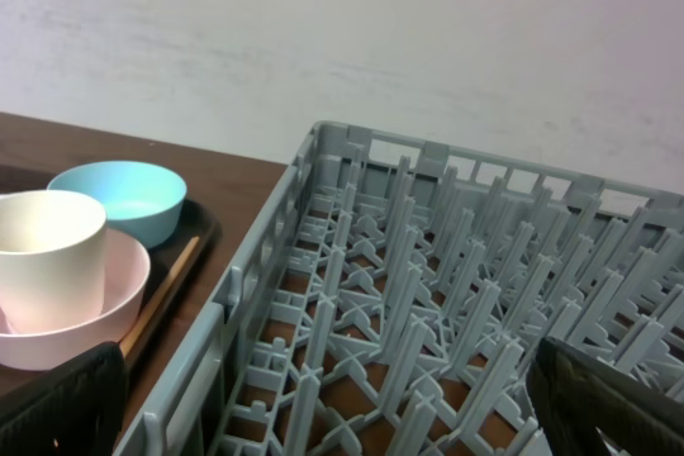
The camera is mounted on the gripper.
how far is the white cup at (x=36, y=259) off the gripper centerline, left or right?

left by 6.3 in

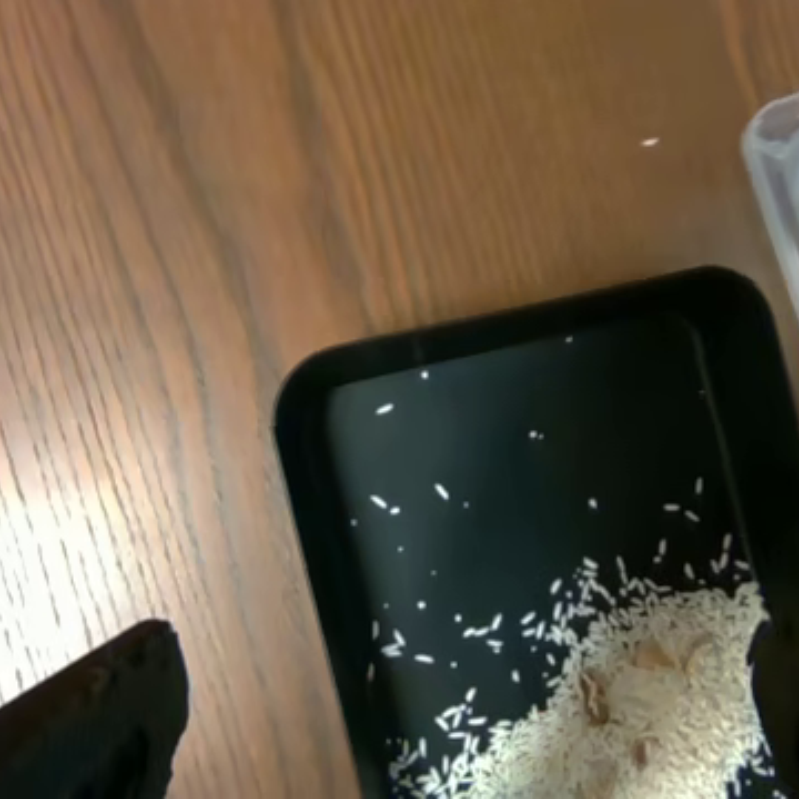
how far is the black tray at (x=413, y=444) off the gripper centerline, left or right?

left by 0.8 in

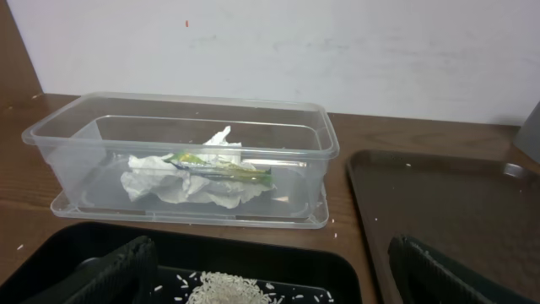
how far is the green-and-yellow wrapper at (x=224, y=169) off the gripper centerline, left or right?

left by 1.9 in

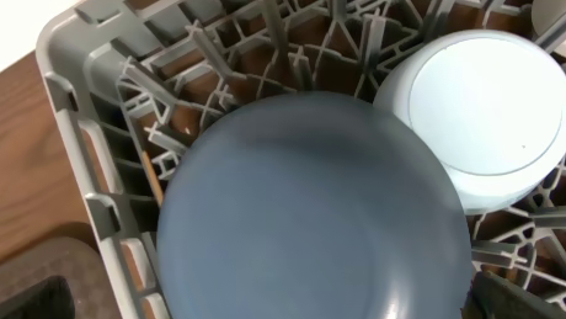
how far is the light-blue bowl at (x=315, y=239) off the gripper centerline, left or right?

right by 1.1 in

